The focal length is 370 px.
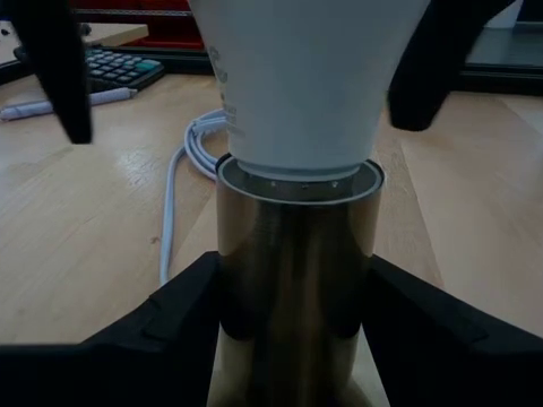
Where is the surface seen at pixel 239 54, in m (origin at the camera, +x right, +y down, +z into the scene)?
(-0.006, -0.027, 0.065)

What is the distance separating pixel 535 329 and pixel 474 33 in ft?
0.419

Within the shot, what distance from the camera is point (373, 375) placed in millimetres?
130

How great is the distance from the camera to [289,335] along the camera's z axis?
0.284 feet

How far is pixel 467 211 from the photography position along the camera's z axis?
0.226 meters

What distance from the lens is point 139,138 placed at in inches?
12.20

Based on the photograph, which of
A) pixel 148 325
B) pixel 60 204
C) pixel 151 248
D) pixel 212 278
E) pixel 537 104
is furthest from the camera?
pixel 537 104

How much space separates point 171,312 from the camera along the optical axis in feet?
0.222

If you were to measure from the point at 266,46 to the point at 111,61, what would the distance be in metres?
0.471

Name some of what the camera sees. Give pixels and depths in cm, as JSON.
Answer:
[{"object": "metal socket tube", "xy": [294, 260], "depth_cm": 7.9}]

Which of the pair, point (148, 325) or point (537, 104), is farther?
point (537, 104)

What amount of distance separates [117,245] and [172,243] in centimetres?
2.9

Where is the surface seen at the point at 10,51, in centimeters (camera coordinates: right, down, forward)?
(-46.6, -27.1, 62.9)

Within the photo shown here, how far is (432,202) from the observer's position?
0.234m

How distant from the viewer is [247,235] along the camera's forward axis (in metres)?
0.081

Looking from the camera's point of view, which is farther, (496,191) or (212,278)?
(496,191)

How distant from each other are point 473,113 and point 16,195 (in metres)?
0.417

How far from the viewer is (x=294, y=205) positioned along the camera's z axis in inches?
2.94
